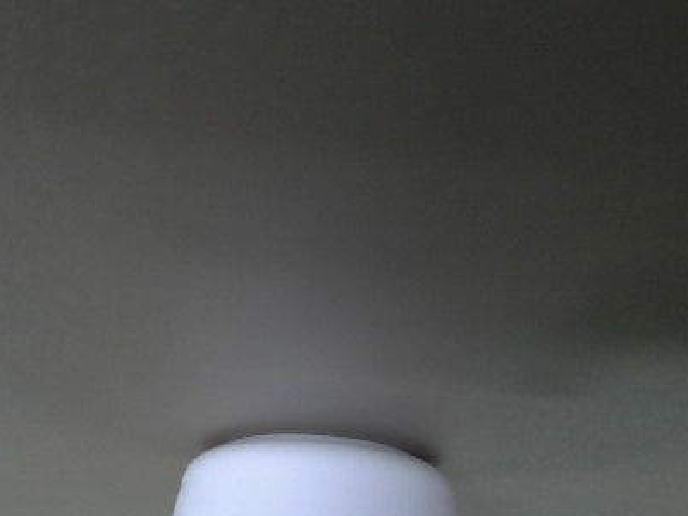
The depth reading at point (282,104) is 0.06 m.
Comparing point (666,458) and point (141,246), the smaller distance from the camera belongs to point (141,246).
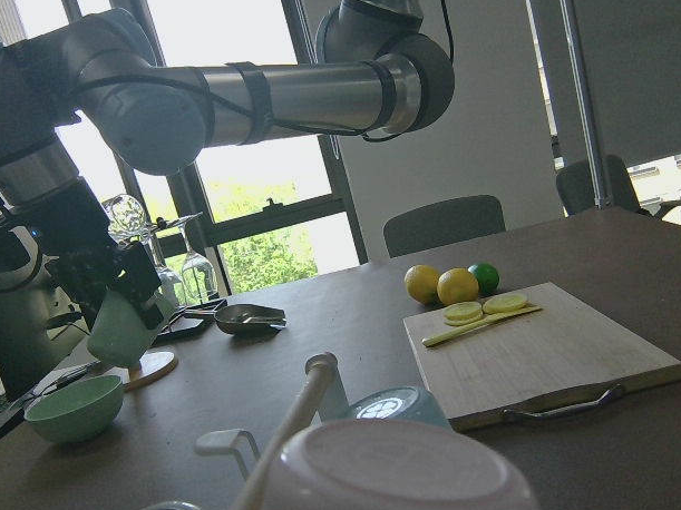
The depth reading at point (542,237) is 1.14 m.
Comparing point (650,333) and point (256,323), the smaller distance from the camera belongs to point (650,333).
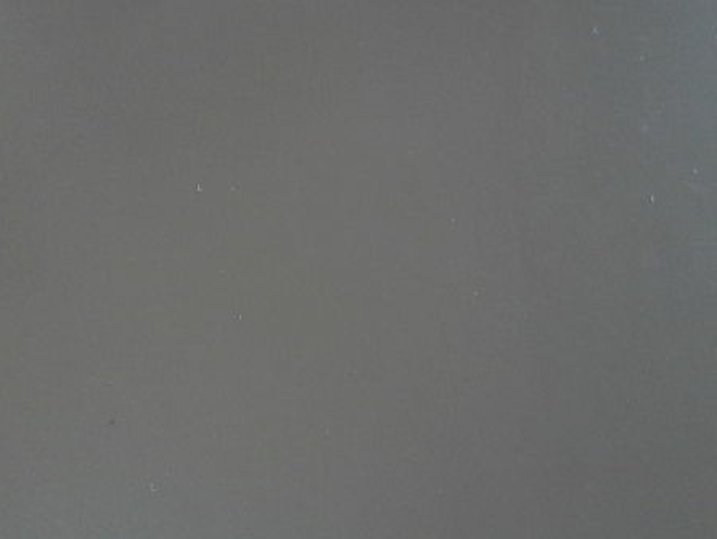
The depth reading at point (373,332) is 0.37 m.
